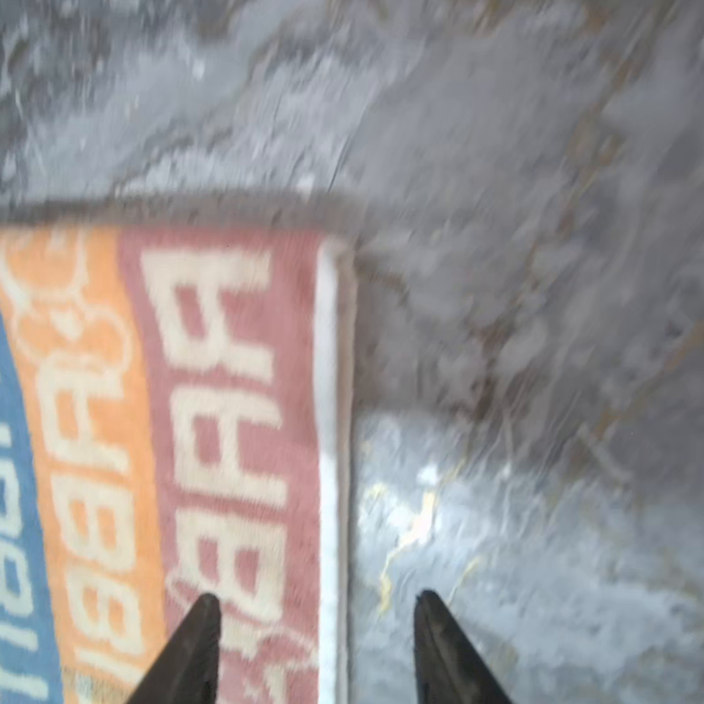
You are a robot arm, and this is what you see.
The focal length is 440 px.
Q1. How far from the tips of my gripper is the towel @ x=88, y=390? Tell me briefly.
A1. Roughly 11.6 cm.

